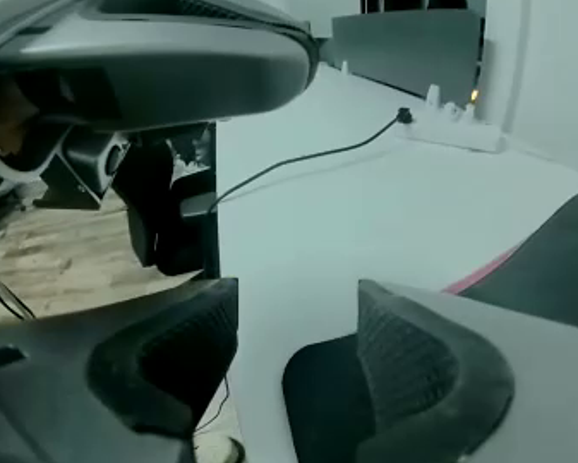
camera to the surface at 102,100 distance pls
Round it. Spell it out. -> eight centimetres
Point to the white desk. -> 431,210
